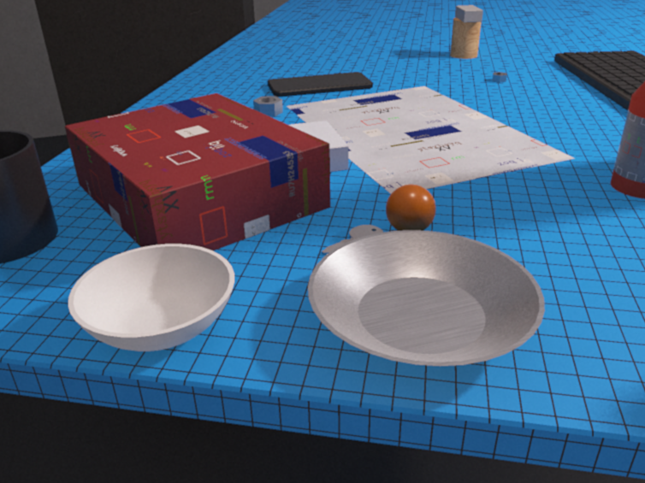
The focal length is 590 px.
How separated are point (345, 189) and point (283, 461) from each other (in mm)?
919

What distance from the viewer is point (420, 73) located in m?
0.91

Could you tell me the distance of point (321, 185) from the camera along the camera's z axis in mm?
502

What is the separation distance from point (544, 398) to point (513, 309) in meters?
0.06

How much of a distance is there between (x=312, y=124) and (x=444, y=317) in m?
0.32

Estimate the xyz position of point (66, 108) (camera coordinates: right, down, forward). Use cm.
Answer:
(-76.5, -39.6, 174.3)

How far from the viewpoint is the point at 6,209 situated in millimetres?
434

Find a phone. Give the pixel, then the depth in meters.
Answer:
[319,84], 0.835 meters

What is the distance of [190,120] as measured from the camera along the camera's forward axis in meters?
0.54

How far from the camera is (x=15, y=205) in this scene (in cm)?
43.8

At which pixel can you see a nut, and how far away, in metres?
(269, 105), 0.732 metres

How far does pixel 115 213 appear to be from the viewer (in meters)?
0.49

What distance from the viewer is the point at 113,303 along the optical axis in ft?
1.26

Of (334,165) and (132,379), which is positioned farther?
(334,165)

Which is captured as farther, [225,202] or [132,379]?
[225,202]

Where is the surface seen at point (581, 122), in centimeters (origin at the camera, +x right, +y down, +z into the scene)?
(30.7, -14.1, 69.8)

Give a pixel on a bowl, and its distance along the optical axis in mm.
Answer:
[152, 296], 400 mm

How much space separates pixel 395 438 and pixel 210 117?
0.35 metres

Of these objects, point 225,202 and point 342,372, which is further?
point 225,202

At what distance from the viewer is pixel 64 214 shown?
1.698ft
